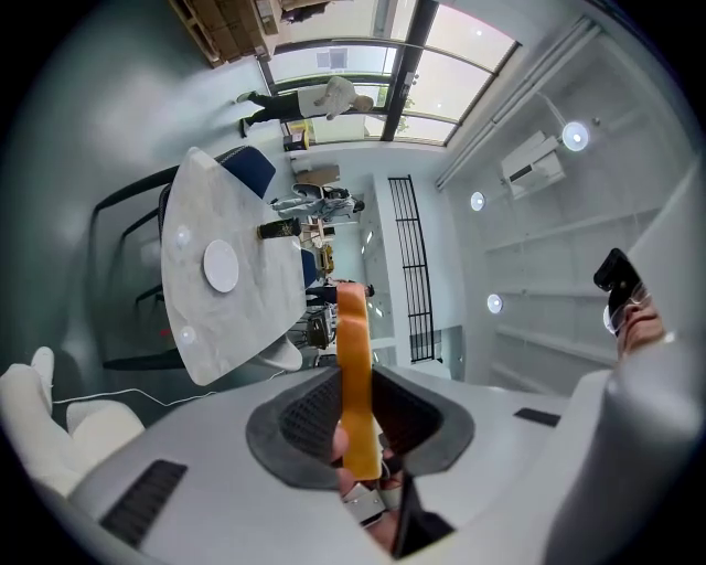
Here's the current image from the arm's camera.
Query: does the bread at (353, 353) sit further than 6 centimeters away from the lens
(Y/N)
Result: Y
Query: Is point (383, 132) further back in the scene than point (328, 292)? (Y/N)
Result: Y
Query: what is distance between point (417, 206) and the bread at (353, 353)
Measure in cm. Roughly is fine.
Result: 544 centimeters
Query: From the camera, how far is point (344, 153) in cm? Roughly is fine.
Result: 352 centimeters
